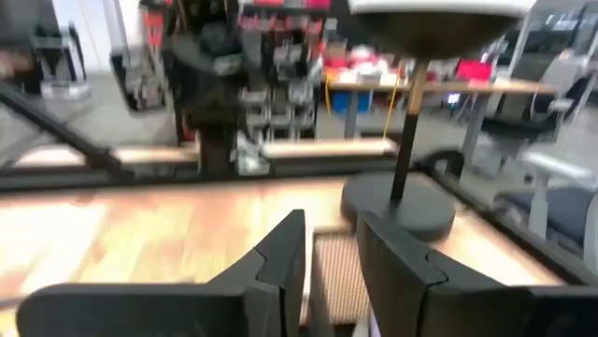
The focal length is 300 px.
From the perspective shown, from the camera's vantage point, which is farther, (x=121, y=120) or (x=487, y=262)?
(x=121, y=120)

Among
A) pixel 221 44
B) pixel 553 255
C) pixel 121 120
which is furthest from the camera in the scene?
pixel 121 120

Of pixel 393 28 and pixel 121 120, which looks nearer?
pixel 393 28

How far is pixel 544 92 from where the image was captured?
235.3 cm

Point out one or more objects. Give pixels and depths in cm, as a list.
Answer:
- organizer [337, 267]: 22.2 cm

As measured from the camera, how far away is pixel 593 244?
104.9 cm

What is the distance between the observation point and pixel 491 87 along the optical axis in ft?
7.425

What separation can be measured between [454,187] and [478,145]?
9.708 feet

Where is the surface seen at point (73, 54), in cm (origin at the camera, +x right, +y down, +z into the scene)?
(-334.1, -168.1, 435.8)

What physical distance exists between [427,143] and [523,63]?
1.086 metres

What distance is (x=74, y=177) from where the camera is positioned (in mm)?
444

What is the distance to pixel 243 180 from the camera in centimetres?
48.3

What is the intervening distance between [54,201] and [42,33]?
5409 mm

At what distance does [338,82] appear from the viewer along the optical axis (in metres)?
2.054

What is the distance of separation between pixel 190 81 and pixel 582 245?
1.438 meters

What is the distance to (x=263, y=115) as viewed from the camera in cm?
204.6

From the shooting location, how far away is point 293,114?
2065 millimetres

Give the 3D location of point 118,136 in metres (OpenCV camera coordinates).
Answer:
(-1.827, -0.332, 2.981)
